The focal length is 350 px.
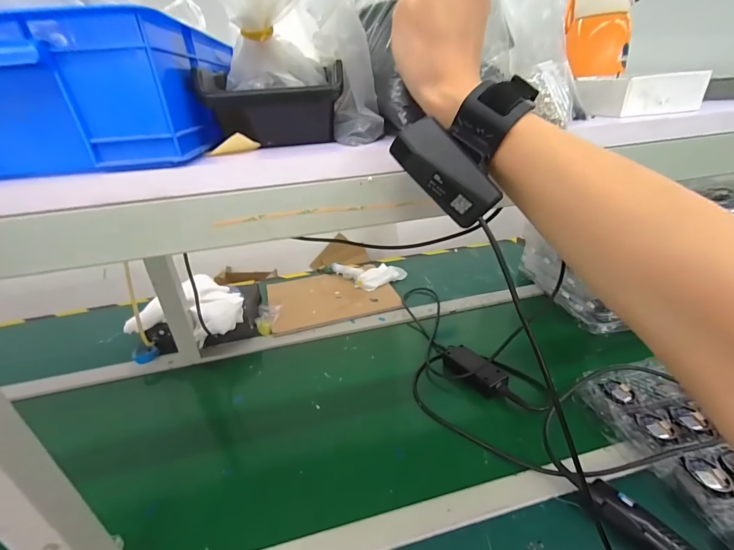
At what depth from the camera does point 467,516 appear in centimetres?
45.0

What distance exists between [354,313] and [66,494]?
614 mm

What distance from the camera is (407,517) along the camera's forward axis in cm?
45.6

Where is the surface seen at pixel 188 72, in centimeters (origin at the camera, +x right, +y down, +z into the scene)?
(-12.6, -14.3, 25.0)

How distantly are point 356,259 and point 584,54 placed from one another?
1.60m

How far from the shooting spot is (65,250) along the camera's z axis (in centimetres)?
26.7

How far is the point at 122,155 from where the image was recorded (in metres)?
0.23

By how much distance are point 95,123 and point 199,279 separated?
68.2 cm

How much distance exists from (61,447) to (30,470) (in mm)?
533

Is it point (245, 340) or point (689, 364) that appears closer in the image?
point (689, 364)

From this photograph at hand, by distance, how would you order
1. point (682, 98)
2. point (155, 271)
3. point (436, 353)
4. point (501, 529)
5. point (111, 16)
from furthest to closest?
point (436, 353) > point (155, 271) > point (501, 529) > point (682, 98) > point (111, 16)

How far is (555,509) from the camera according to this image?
45.3 cm

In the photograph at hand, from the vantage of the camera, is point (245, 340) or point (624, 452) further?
point (245, 340)

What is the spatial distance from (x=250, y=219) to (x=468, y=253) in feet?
3.23

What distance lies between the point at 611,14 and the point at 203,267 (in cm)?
184.7

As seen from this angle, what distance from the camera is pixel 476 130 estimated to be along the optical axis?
0.735 feet

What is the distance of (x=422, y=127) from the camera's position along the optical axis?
216mm

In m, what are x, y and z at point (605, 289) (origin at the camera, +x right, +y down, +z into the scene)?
(0.136, 0.009, 0.202)

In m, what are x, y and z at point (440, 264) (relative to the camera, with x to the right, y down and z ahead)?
(0.231, -0.033, 1.115)

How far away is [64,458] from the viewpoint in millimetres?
681

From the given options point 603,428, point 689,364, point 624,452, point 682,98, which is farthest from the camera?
point 603,428

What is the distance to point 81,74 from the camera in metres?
0.21

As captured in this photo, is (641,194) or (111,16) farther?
(111,16)
